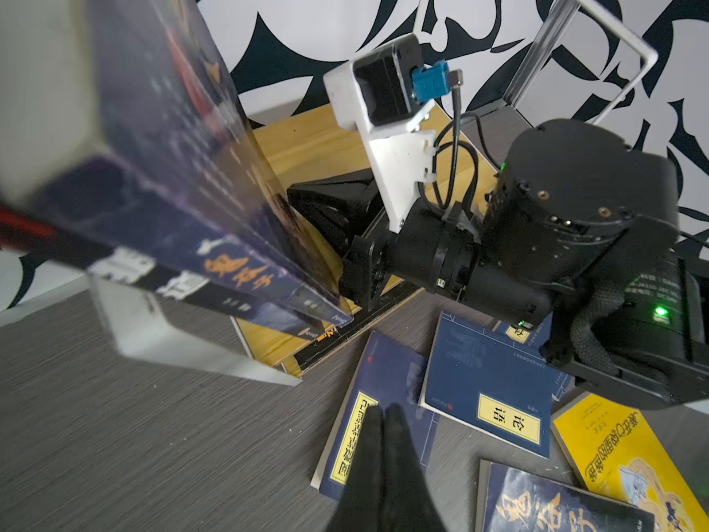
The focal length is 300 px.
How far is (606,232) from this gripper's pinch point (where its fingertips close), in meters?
0.11

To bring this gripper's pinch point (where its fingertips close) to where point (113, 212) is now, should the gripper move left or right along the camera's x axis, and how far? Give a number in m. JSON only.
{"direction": "left", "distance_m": 0.045}

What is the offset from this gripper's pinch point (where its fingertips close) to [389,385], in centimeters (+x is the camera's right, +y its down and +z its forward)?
(4.3, 10.6, 31.7)

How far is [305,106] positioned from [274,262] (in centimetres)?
41.3

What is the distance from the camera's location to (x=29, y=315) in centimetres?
42.3

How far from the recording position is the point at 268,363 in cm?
22.4

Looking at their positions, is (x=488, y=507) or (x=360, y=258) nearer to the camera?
(x=360, y=258)

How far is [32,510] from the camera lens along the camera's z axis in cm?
35.4

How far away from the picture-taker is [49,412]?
0.39 meters

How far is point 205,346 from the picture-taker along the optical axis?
0.11 meters

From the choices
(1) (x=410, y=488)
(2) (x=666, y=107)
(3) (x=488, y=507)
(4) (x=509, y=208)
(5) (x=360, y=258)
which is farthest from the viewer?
(2) (x=666, y=107)

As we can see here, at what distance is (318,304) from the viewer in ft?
0.50

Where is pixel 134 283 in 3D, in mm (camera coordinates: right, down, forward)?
(-49, 3, 72)

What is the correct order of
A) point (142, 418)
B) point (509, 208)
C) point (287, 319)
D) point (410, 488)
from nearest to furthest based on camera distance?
point (410, 488), point (509, 208), point (287, 319), point (142, 418)

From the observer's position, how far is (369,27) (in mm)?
390

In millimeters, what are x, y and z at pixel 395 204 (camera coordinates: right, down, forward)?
(26, -36, 179)

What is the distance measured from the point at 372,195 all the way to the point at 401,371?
29.5 centimetres

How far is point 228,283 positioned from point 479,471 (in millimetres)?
444

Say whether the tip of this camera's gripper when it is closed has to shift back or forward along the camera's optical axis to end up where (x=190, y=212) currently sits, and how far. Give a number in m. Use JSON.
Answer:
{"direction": "back", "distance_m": 0.040}

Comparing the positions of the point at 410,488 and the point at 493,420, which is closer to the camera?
the point at 410,488

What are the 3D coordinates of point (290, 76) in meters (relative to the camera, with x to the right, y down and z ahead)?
(-0.082, -0.234, 0.391)

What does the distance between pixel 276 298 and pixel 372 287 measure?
0.10 meters

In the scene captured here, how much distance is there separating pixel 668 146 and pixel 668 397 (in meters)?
0.62

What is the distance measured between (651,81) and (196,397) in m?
0.88

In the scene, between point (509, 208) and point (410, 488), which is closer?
point (410, 488)

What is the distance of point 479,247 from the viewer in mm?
176

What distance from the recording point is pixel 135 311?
0.271 ft
